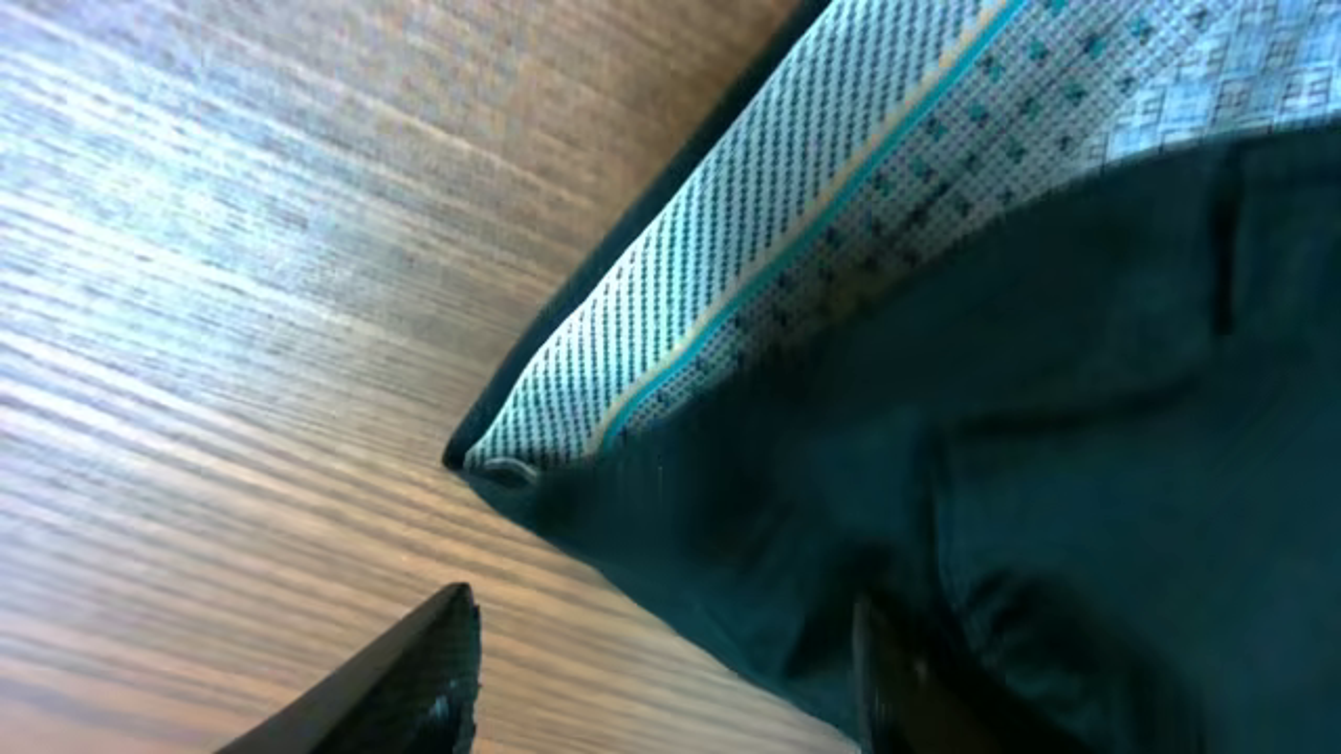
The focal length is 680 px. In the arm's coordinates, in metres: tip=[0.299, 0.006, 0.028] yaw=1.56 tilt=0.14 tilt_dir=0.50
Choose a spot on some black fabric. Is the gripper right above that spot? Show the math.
Black fabric: at (1036, 457)
Going straight down, the gripper lands at: (653, 439)
Offset right in the image ~ 0.077 m
Offset up in the image ~ -0.008 m
Image right, in the arm's axes = (cos(yaw), sin(yaw)) = (cos(1.56), sin(1.56)) = (0.011, 1.000)
Image up, in the arm's axes = (-sin(yaw), cos(yaw)) = (-1.000, 0.011)
Move = offset right * image right + offset up * image up = 0.077 * (0.011, 1.000) + (-0.008) * (-1.000, 0.011) = (0.009, 0.077) m
Goal = tip + move = (0.299, 0.006) + (0.009, 0.077) = (0.308, 0.083) m
Distance to move = sqrt(0.009**2 + 0.077**2) = 0.078 m
Lined up (within 0.02 m)? 0.078 >= 0.02, so no
